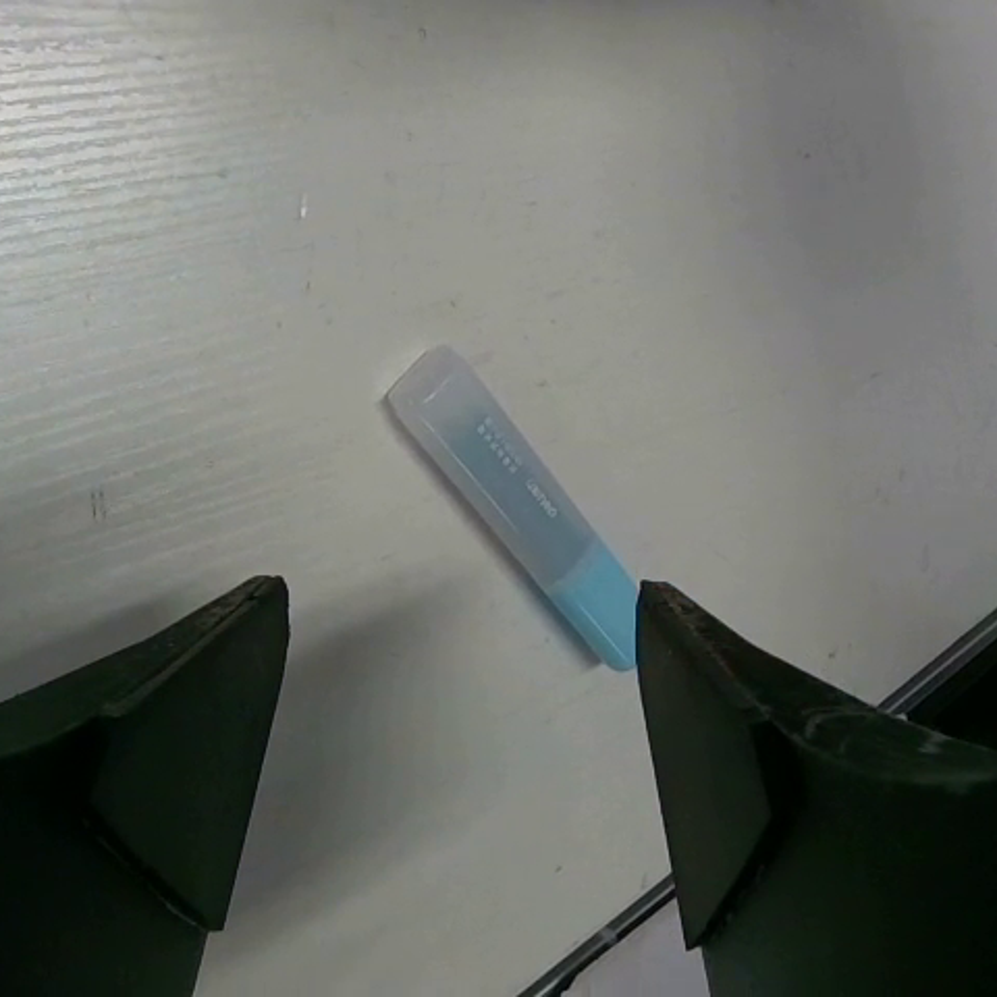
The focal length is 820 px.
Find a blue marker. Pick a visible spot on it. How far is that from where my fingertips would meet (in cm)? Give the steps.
Where the fingertips would meet: at (457, 598), depth ≈ 14.9 cm
Blue marker: at (445, 406), depth ≈ 21.0 cm
Ahead = object depth - fingertip depth = 21.0 - 14.9 = 6.1 cm
Right of the fingertips ≈ -0.5 cm
Down from the fingertips ≈ -4.2 cm
Distance = sqrt(ahead^2 + right^2 + down^2) = sqrt(6.1^2 + (-0.5)^2 + (-4.2)^2) = 7.4 cm
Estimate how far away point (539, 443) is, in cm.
24.2
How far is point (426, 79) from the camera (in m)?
0.20
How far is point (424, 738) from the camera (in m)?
0.23
